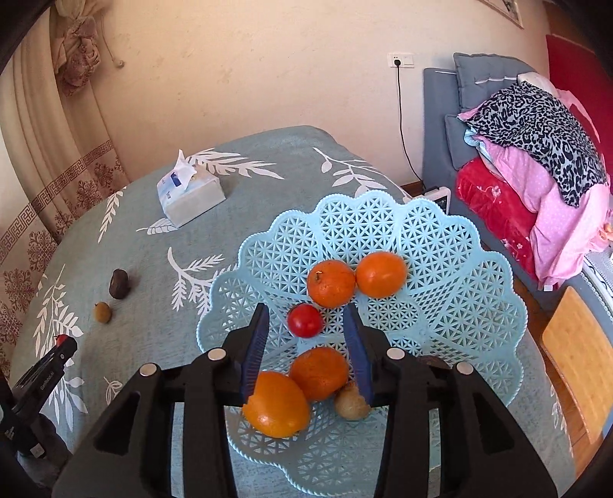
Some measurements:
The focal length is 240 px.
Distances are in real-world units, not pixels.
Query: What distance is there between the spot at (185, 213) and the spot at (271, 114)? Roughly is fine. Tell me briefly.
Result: Looks like 89 cm.
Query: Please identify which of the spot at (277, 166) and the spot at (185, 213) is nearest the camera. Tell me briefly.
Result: The spot at (185, 213).
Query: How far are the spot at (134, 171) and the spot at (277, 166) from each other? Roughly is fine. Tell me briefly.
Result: Around 99 cm, point to point.
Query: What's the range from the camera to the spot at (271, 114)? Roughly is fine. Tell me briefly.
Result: It's about 98 cm away.
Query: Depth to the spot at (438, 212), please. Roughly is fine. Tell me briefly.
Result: It's 17 cm away.
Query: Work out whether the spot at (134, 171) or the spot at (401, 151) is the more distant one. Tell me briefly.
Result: It would be the spot at (401, 151).
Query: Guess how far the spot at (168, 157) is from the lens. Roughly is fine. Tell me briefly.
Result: Its depth is about 94 cm.
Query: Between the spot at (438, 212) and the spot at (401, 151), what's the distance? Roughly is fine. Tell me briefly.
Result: I get 137 cm.
